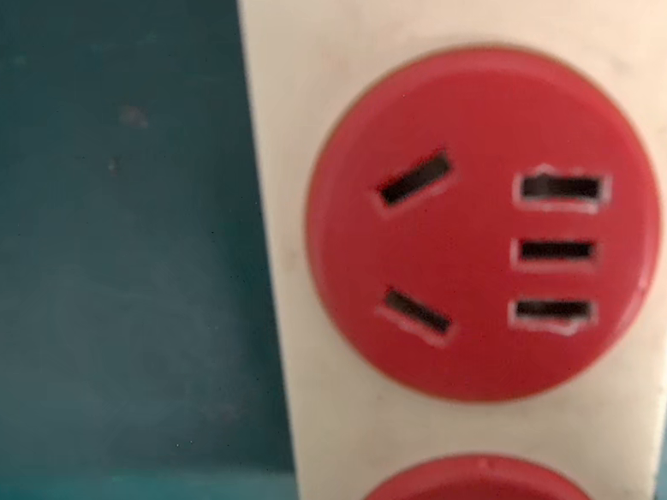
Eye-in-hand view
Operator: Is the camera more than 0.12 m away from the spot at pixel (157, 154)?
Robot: no
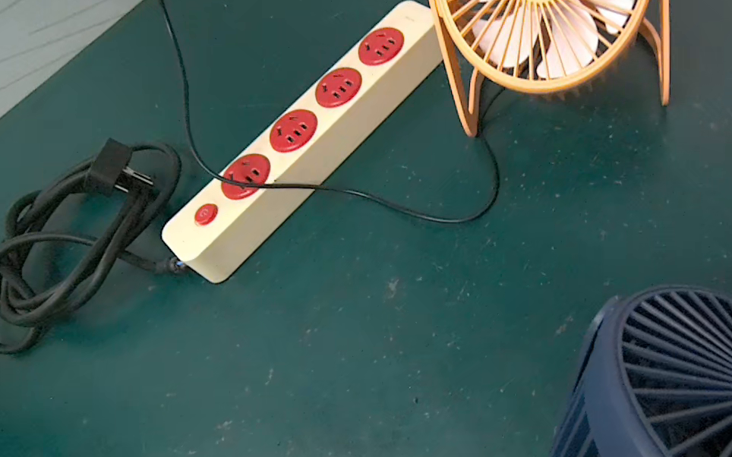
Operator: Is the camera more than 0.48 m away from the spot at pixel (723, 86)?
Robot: no
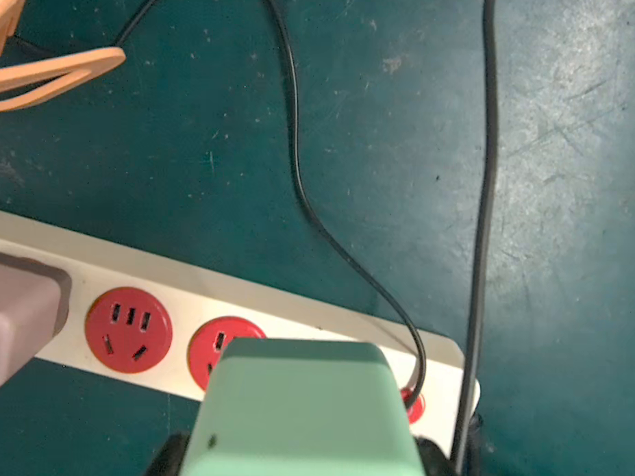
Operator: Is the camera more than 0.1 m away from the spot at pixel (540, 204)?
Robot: yes
